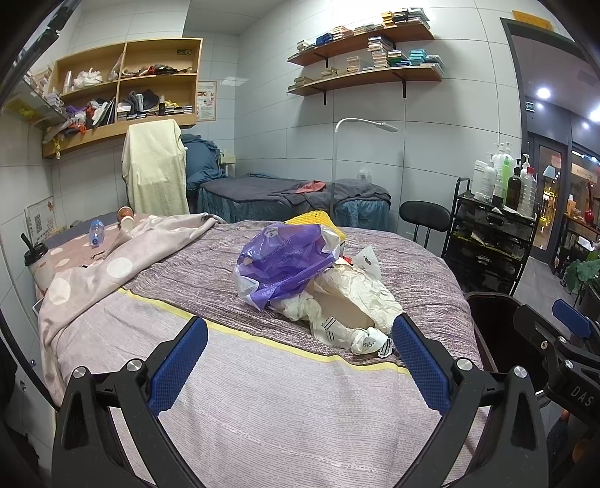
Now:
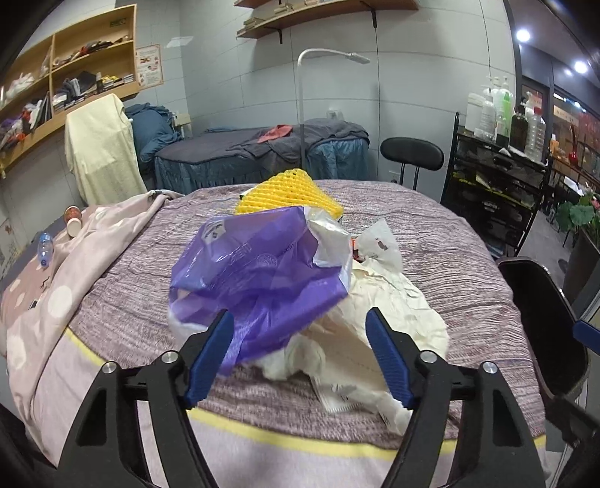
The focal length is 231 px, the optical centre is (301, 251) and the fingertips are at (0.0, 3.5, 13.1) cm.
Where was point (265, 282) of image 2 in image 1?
[294, 263]
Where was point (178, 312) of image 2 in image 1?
[241, 270]
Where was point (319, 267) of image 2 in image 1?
[324, 253]
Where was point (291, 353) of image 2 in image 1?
[302, 302]
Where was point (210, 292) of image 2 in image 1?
[262, 264]
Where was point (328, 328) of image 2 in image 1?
[325, 289]
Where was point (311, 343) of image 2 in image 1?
[314, 301]
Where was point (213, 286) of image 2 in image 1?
[265, 261]
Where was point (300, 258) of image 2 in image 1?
[315, 251]
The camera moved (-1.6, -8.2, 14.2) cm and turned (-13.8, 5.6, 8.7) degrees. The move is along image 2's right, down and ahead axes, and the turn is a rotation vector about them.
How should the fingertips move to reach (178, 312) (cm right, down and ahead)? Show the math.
In image 1: (241, 270)
Lens distortion: too large to triangulate
Estimated depth ≈ 16.1 cm
Right of the camera ≈ -9.8 cm
Down from the camera ≈ 4.8 cm
From the fingertips = (right, down, depth) - fingertips = (-9.8, 4.8, 16.1) - (0.0, 3.5, 13.1) = (-9.8, 1.3, 3.0) cm
Would closing now pinch that exact spot? no
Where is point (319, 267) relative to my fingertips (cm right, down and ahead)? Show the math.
In image 1: (324, 253)
Lens distortion: small
Corrected for the turn = (324, 253) rotated by (13.8, -5.6, -8.7) degrees = (297, 195)
Shift in y = 195 - 267 = -72 px
Pixels from centre = 195 - 251 = -56 px
Depth = (focal length · move down - pixels from centre · move ahead) / shift = (231 · (-8.2) - (-56) · 14.2) / (-72) = (-1894.2 - (-795.2)) / (-72) = -1099 / (-72) = 15.3 cm
Right of the camera = (x - centre x) · depth / focal length = (319 - 301) · 15.3 / 231 = 1.2 cm
Down from the camera = (y - centre y) · depth / focal length = (267 - 251) · 15.3 / 231 = 1.1 cm
From the fingertips = (right, down, depth) - fingertips = (1.2, 1.1, 15.3) - (0.0, 3.5, 13.1) = (1.2, -2.4, 2.2) cm
Would closing now pinch that exact spot? no
